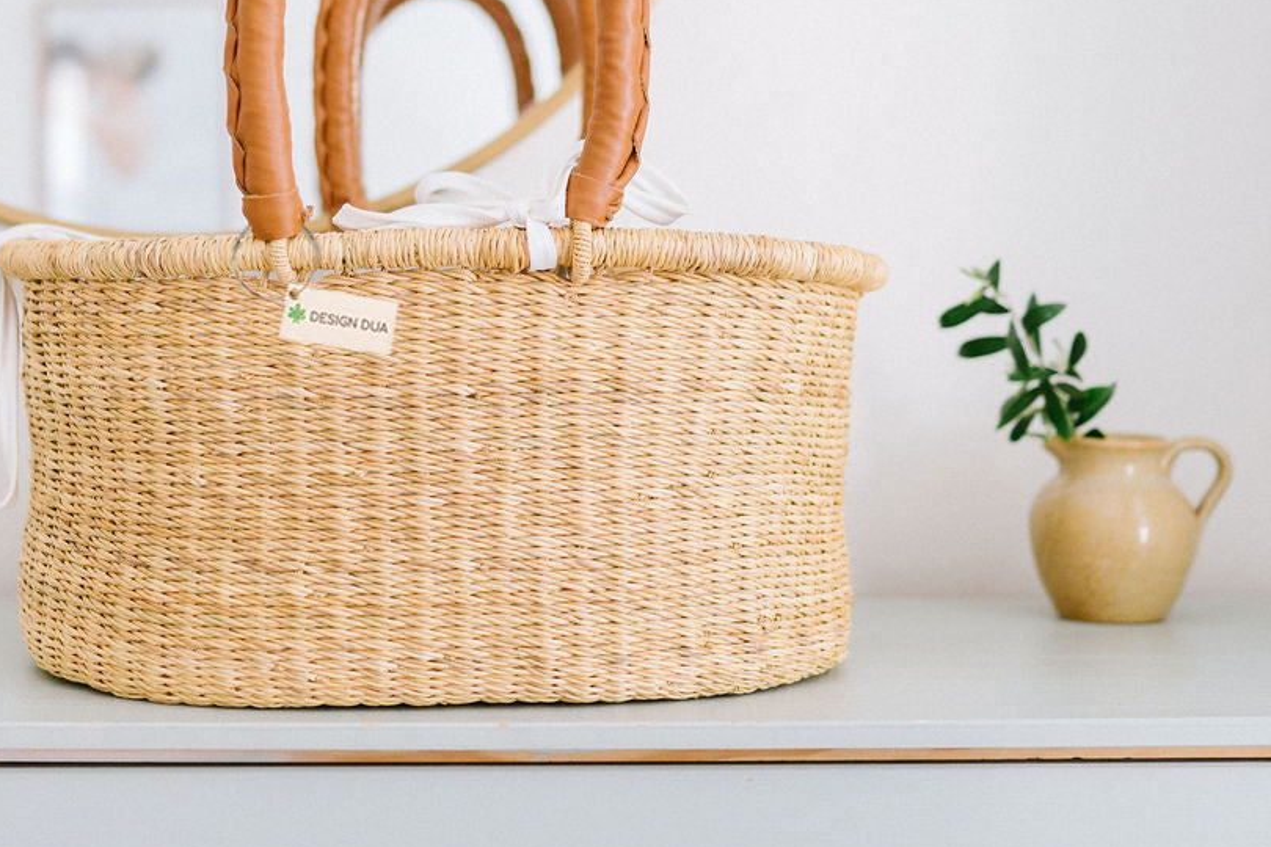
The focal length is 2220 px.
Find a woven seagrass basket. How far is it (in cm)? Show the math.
Pixel: (480, 403)
Endpoints: (40, 661), (859, 251)
Span in the image = sqrt((859 - 40)^2 + (661 - 251)^2) = 916 px
Real span ≈ 42.5 cm
Distance = focal length * real span / span in the image = 2220 * 42.5 / 916 = 103.0 cm
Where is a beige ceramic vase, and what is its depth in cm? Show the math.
Pixel: (1119, 524)
Endpoints: (1067, 620), (1165, 439)
Span in the image = sqrt((1165 - 1067)^2 + (620 - 439)^2) = 206 px
Real span ≈ 11.9 cm
Distance = focal length * real span / span in the image = 2220 * 11.9 / 206 = 128.2 cm
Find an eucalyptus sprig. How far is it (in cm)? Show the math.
Pixel: (1030, 363)
Endpoints: (964, 270), (1089, 436)
Span in the image = sqrt((1089 - 964)^2 + (436 - 270)^2) = 208 px
Real span ≈ 12.5 cm
Distance = focal length * real span / span in the image = 2220 * 12.5 / 208 = 133.4 cm
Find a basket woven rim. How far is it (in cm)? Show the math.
Pixel: (440, 258)
Endpoints: (2, 251), (882, 264)
Span in the image = sqrt((882 - 2)^2 + (264 - 251)^2) = 880 px
Real span ≈ 40.6 cm
Distance = focal length * real span / span in the image = 2220 * 40.6 / 880 = 102.4 cm
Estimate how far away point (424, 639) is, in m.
1.022
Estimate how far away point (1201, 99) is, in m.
1.482
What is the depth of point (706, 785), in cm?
100.5
